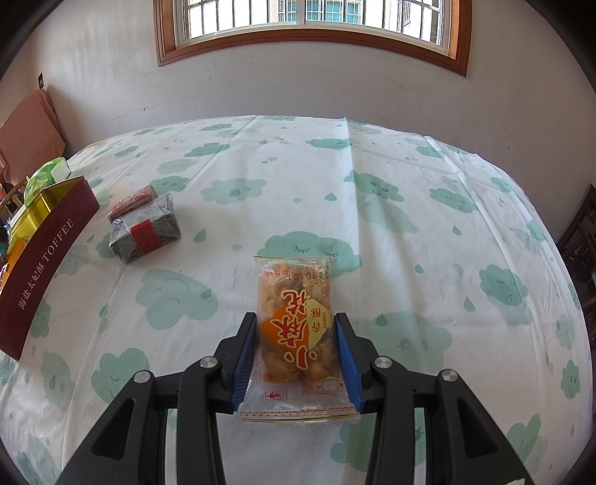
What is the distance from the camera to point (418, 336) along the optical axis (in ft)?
0.39

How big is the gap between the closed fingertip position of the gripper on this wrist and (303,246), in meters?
0.06

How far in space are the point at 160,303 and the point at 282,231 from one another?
106mm

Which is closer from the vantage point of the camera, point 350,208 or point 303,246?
point 303,246

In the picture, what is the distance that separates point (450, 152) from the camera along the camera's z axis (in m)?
0.33

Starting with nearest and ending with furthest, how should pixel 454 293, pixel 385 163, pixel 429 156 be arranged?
pixel 454 293
pixel 385 163
pixel 429 156

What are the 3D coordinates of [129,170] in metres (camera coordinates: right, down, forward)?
(-0.262, -0.140, 0.277)

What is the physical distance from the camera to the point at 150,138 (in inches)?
14.62

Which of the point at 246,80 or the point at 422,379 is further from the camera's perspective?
the point at 246,80

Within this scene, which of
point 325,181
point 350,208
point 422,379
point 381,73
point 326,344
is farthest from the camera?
point 381,73

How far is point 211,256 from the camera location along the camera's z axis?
0.532 feet

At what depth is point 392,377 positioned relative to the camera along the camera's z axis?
2.53 inches

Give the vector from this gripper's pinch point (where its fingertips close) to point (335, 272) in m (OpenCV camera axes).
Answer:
(0.027, -0.027, 0.023)

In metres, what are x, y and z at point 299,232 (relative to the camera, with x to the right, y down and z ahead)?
(0.005, -0.020, 0.177)

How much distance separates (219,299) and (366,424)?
11.4 centimetres

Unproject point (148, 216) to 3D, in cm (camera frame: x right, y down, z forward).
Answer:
(-11.4, -3.2, 15.3)

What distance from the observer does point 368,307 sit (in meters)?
0.14

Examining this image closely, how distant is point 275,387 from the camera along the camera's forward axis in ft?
0.31

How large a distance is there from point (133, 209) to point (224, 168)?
122 millimetres

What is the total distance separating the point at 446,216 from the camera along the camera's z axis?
0.644 feet

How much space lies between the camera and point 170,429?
8.5cm

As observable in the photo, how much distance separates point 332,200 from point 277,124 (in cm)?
24.8

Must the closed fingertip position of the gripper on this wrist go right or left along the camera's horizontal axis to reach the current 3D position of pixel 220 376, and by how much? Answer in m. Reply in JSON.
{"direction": "left", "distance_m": 0.026}

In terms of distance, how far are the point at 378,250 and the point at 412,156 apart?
0.728 feet

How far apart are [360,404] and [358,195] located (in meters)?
0.19

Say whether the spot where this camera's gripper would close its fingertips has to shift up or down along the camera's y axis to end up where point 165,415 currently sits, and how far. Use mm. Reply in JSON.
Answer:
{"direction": "down", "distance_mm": 20}

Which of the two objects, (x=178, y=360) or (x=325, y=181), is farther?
(x=325, y=181)
